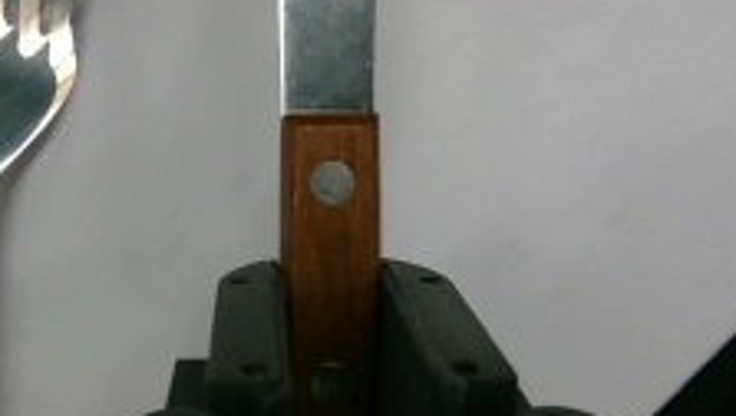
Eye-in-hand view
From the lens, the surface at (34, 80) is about thirteen centimetres away.
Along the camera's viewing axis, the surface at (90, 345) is thirteen centimetres out.
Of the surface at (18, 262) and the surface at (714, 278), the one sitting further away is the surface at (714, 278).
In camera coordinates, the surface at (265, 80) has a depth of fourteen centimetres.
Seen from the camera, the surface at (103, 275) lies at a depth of thirteen centimetres.
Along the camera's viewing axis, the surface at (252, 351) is seven centimetres out.
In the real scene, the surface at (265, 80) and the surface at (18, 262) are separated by six centimetres, point to point.
